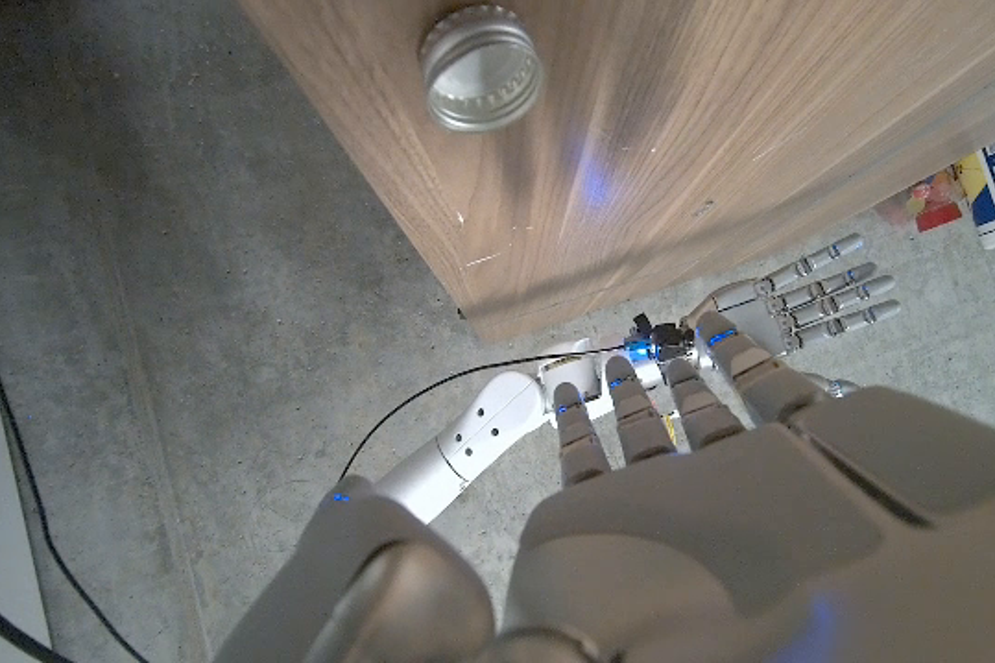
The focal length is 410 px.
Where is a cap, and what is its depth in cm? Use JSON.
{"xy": [480, 72], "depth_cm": 12.5}
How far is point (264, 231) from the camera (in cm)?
82.8
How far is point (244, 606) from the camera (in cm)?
79.2
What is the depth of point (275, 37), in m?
0.111
